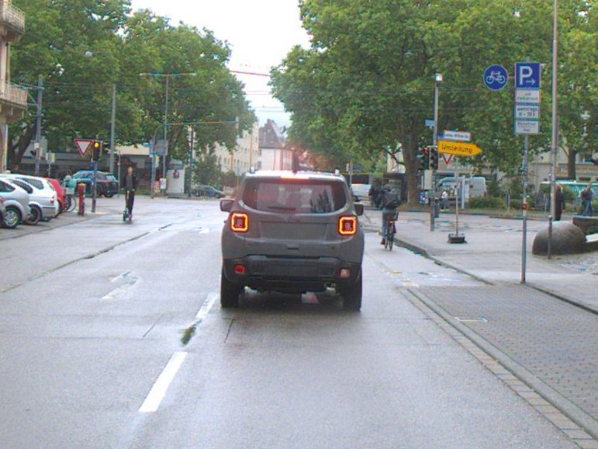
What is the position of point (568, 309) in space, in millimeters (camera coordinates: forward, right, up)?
(16115, 3476, -1044)

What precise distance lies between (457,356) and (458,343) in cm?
90

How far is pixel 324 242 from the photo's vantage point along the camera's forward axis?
49.5ft

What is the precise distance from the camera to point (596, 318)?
49.7 feet

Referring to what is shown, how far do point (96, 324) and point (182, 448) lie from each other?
6450 millimetres

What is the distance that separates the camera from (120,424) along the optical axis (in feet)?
26.2

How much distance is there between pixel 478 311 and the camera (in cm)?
1567

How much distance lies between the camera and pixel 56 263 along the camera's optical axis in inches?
898

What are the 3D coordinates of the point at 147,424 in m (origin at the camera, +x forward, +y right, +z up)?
(7.90, -0.95, -1.19)

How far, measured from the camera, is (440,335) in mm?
13254

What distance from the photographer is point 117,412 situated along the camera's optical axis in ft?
27.1

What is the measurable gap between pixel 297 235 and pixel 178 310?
1.65m

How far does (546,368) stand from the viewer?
1070 cm

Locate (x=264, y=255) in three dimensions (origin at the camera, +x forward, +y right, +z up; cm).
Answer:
(1499, -40, -35)

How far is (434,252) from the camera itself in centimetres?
3020
